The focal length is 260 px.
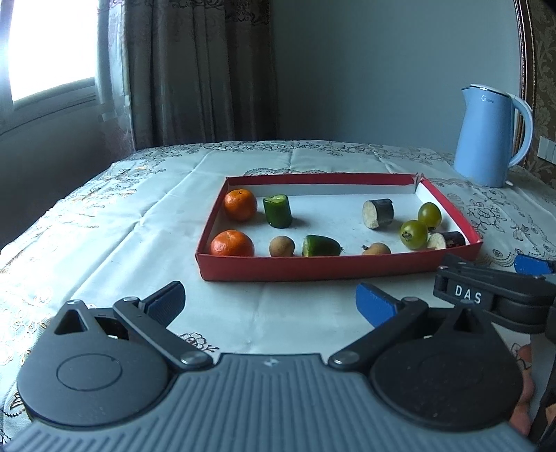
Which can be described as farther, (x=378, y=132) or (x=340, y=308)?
(x=378, y=132)

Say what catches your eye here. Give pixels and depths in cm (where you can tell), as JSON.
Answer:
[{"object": "red tray", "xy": [333, 267], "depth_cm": 23.0}, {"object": "blue electric kettle", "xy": [490, 136]}]

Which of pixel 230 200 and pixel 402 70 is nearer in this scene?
pixel 230 200

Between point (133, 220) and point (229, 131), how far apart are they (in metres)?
0.811

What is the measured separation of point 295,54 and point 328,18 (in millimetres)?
269

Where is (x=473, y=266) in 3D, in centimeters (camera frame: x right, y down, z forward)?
(13.7, 3.1, 13.4)

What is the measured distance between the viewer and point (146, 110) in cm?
72.7

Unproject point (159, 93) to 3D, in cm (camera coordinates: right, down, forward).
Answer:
(-36.8, -42.0, 72.5)

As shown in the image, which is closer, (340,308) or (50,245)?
(340,308)

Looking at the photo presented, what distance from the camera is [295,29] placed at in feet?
3.505

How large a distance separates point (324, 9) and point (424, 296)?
4.414ft

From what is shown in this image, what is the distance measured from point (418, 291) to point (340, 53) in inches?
47.59

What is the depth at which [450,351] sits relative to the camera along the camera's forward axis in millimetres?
52

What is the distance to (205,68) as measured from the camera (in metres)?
0.859

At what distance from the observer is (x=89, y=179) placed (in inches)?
29.23

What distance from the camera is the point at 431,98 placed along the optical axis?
0.905m

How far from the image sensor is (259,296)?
230 mm

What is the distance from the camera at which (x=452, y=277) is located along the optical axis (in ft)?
0.425
